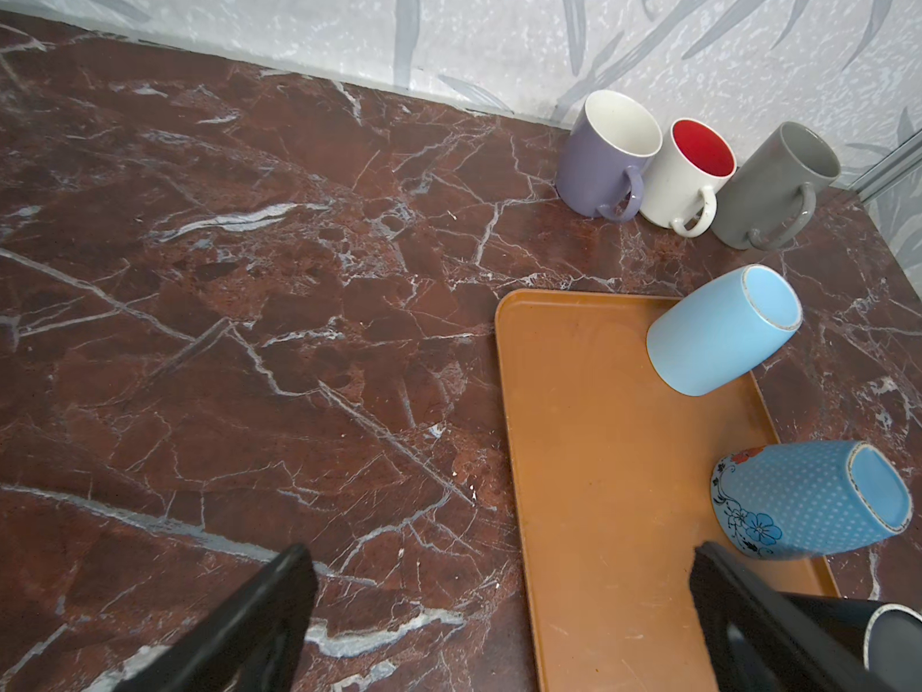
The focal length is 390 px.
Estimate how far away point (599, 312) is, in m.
0.39
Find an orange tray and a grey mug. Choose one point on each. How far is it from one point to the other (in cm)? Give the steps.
Orange tray: at (618, 445), depth ≈ 32.9 cm
Grey mug: at (791, 166), depth ≈ 40.7 cm
Offset across the image ≈ 32.7 cm
Depth offset = 40.7 - 32.9 = 7.8 cm
Distance = √(offset across the image² + depth offset²) = √(32.7² + 7.8²) = 33.6 cm
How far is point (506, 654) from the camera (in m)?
0.25
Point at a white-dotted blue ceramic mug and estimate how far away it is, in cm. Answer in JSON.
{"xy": [807, 498], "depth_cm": 26.5}
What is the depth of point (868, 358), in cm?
48.8
